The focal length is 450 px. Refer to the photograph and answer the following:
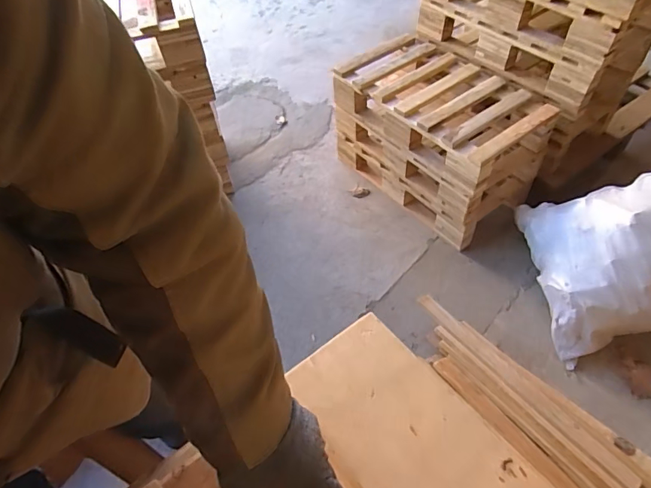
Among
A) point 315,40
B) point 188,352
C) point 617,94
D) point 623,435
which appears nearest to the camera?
point 188,352

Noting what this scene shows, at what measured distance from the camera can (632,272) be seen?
108.7 centimetres

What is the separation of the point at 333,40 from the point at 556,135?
5.242ft

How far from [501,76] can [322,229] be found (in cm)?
76.7

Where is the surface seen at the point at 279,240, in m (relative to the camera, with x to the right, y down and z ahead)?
(-0.156, -0.013, 1.550)

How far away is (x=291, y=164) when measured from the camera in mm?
1833

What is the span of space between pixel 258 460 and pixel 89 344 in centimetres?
21.8

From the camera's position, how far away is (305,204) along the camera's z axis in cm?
167.2

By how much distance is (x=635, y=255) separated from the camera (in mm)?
1086

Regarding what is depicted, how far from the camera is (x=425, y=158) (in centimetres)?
140.5

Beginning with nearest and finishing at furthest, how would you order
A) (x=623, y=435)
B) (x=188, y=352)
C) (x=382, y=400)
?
(x=188, y=352) → (x=382, y=400) → (x=623, y=435)

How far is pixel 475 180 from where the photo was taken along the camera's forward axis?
125.2 centimetres

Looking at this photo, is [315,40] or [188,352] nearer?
[188,352]

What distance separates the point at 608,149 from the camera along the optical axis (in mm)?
1619

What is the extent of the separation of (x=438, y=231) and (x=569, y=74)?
0.592 m

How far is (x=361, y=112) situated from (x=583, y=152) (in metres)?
0.810

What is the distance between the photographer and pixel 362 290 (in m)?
1.436

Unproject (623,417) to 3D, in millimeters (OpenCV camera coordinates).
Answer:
(745, 435, 1138)

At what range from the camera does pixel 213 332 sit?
356 millimetres

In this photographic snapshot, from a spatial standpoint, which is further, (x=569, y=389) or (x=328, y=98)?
(x=328, y=98)

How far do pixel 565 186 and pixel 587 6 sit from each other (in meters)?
0.637

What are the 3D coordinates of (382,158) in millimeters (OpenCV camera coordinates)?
(202, -304, 1610)

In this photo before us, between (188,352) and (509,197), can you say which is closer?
(188,352)
